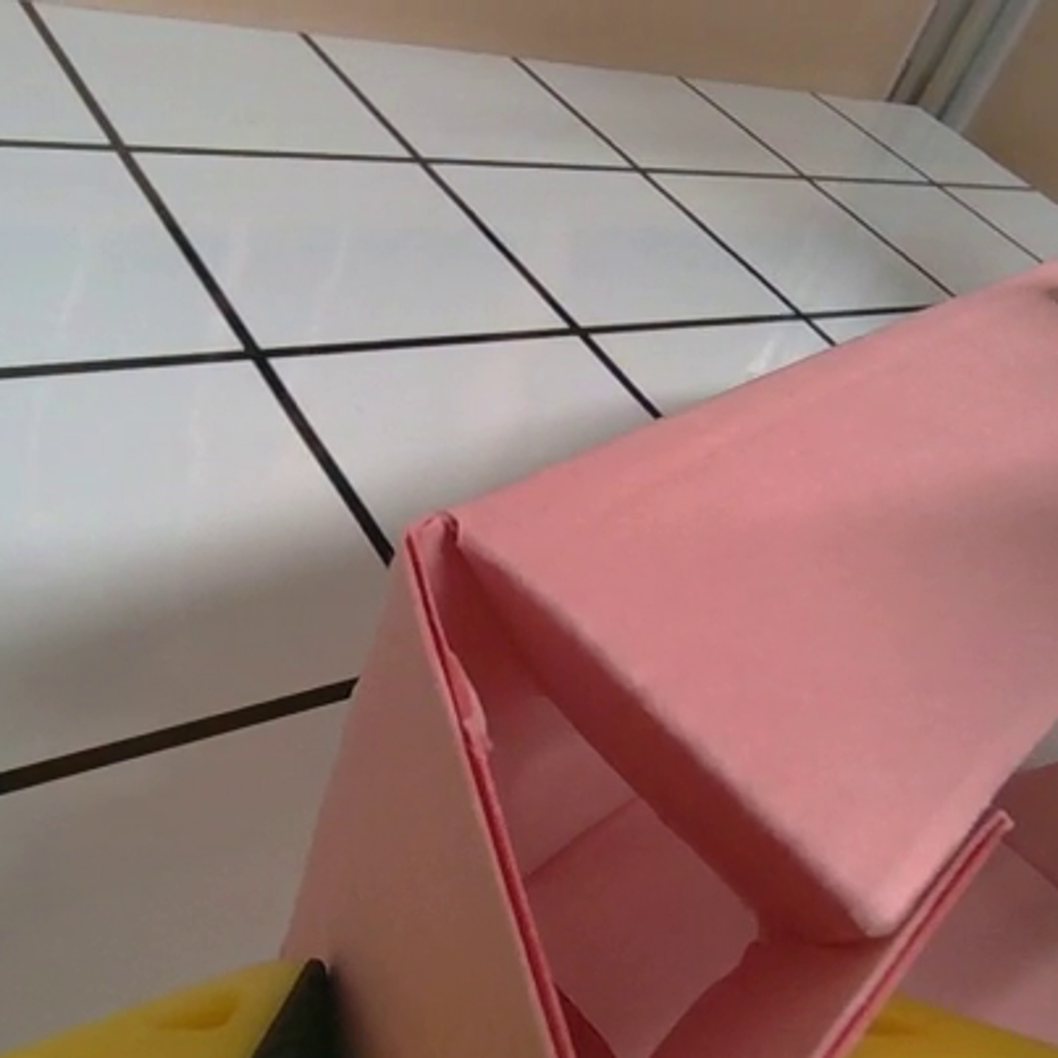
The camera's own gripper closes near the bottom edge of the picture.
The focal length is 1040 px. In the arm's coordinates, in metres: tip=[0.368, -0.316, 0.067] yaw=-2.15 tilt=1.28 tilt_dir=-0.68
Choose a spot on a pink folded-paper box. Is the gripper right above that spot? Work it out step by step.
Pink folded-paper box: at (704, 689)
Where the gripper would land: (538, 1014)
Offset right in the picture ≈ -0.002 m
Offset up in the picture ≈ 0.003 m
Picture right, in the arm's axes = (cos(yaw), sin(yaw)) = (cos(-2.15), sin(-2.15)) = (-0.547, -0.837)
Picture up, in the arm's axes = (-sin(yaw), cos(yaw)) = (0.837, -0.547)
Move = offset right × picture right + offset up × picture up = -0.002 × (-0.547, -0.837) + 0.003 × (0.837, -0.547) = (0.004, 0.000) m
New position = tip + move = (0.368, -0.316) + (0.004, 0.000) = (0.372, -0.316) m
Length of the move = √(0.004² + 0.000²) = 0.004 m
Lined up (within 0.02 m)? 0.004 < 0.02, so yes
